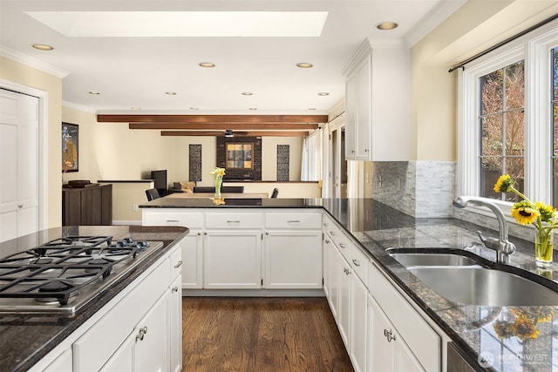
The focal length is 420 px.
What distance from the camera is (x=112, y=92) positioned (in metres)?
6.00

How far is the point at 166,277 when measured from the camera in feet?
6.67

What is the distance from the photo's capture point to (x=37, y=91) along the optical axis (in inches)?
170

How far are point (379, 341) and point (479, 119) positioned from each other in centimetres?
187

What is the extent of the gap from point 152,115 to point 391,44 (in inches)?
229

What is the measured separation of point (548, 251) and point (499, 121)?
1.29 metres

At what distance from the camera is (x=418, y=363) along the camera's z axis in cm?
129

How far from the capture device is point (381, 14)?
2.72m

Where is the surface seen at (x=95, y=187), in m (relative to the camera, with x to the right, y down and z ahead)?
(-3.19, 0.03, 7.38)

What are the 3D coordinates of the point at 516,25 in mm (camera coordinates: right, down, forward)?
(1243, -839, 2223)

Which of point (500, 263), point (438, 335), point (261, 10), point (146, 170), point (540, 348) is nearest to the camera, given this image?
point (540, 348)

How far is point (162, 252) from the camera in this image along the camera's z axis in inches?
74.5

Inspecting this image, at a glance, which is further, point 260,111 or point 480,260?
point 260,111

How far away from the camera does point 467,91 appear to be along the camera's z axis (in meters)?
2.99

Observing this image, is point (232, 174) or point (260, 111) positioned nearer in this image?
point (260, 111)

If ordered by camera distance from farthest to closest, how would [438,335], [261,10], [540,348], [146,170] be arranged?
[146,170], [261,10], [438,335], [540,348]

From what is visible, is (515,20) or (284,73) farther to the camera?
(284,73)

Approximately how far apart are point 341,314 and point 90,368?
6.38 feet

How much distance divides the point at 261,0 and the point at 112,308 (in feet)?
6.28

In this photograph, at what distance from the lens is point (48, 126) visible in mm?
4539

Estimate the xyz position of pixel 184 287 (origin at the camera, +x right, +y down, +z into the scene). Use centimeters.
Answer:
(-89, 95, 398)

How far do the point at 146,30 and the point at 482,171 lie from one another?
2.71 meters

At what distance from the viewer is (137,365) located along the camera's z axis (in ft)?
5.21
